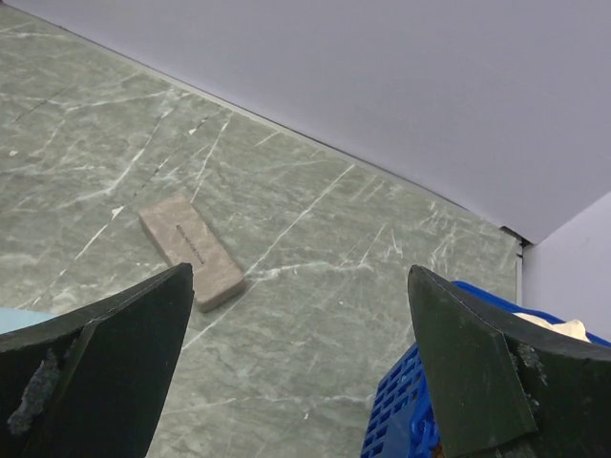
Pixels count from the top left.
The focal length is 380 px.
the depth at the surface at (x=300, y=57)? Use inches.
23.8 in.
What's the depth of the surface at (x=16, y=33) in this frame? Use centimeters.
Roughly 67.0 cm from the viewpoint.
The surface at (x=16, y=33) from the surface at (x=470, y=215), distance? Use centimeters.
Around 88.3 cm, point to point.
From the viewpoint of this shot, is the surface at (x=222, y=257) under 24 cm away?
no
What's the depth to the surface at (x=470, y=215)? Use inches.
Its depth is about 27.0 in.
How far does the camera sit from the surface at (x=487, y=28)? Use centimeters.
About 48.2 cm.
